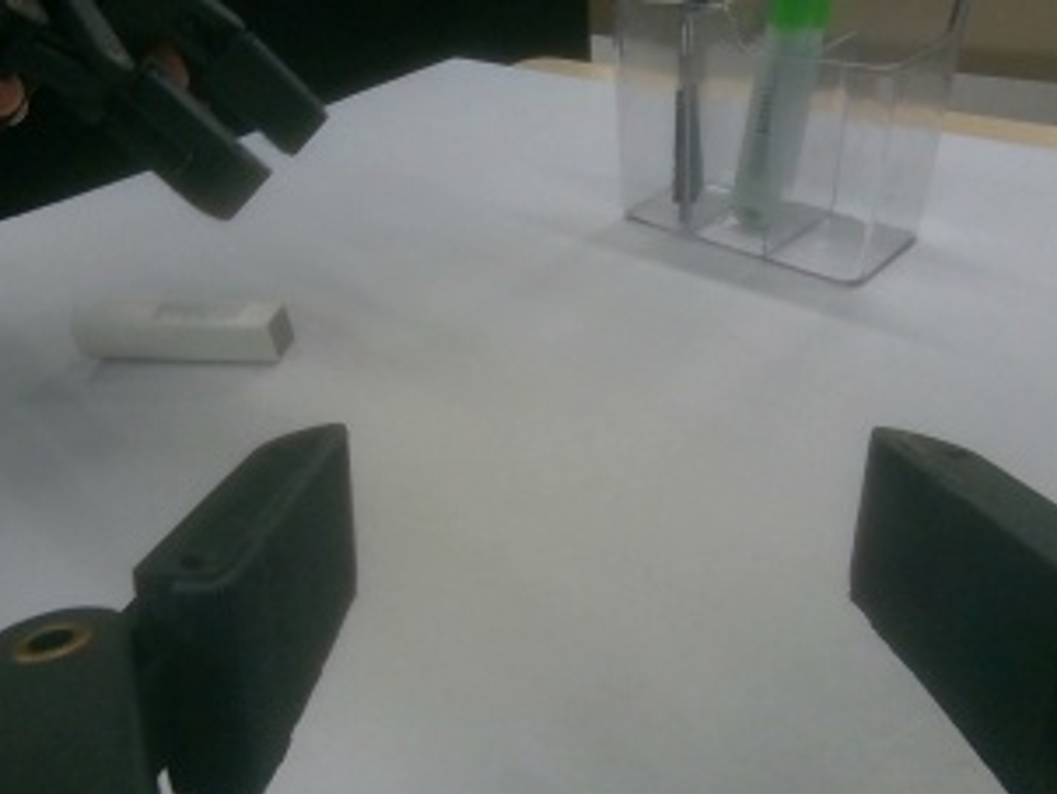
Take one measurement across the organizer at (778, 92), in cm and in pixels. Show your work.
True span ≈ 13.2 cm
Edges: (621, 141), (936, 141)
Span in pixels = 936 - 621 = 315 px
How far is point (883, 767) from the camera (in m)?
0.163
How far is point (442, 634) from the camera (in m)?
0.202
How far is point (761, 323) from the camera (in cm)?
29.9
